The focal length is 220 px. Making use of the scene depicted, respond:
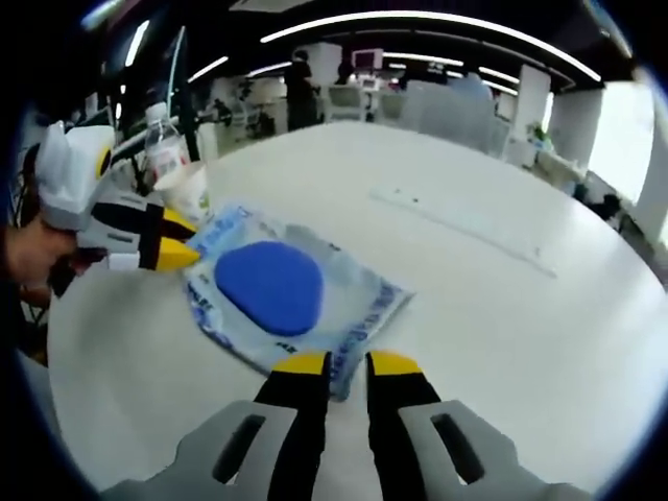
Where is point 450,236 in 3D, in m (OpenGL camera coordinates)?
(0.127, 0.021, -0.240)

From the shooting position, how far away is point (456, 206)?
0.297 metres

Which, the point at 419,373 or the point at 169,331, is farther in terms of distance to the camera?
the point at 169,331

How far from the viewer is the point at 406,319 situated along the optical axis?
0.530 feet

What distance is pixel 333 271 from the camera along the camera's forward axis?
0.183 m

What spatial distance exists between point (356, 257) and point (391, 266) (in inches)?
1.37

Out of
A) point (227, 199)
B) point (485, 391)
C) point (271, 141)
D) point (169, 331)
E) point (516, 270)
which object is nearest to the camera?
point (485, 391)

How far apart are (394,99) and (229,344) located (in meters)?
2.328

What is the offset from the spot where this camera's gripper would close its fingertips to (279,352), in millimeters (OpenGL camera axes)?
(-53, -9, -2)

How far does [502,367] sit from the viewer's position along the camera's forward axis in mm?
122

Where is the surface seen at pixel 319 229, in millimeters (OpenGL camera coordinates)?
(-26, 28, -244)

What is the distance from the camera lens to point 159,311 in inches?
5.98

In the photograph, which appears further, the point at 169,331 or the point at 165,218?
the point at 165,218

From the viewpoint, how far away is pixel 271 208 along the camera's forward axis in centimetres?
27.8

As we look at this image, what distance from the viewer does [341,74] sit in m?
1.909

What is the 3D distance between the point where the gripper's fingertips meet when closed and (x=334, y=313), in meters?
0.036

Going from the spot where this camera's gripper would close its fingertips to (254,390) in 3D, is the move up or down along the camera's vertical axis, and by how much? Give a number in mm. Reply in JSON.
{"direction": "down", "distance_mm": 34}

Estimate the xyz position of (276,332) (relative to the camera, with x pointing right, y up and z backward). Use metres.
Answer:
(-0.047, -0.054, -0.142)

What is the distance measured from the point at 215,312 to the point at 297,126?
350.3 centimetres

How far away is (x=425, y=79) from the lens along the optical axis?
7.061 feet

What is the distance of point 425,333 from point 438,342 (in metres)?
0.013

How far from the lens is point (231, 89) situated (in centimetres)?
360.9

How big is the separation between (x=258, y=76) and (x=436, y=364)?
570.8 cm

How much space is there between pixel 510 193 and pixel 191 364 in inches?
22.57

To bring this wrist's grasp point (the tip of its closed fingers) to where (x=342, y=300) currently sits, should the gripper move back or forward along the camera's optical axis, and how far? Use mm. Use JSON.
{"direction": "forward", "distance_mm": 37}

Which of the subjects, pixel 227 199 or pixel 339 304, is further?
pixel 227 199

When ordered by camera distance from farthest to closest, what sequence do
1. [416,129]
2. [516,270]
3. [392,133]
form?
[416,129], [392,133], [516,270]
